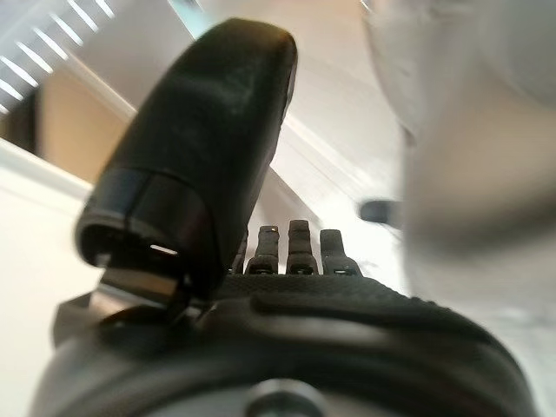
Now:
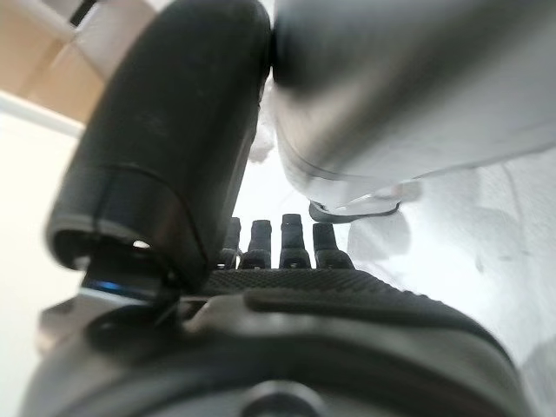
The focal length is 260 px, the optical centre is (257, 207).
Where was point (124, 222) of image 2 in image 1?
on the gripper
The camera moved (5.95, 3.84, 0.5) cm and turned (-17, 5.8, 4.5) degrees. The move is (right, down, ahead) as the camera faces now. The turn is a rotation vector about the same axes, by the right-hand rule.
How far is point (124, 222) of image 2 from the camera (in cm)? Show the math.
Match in image 1: it moves with the camera, so can't triangulate
Estimated depth: about 4.5 cm
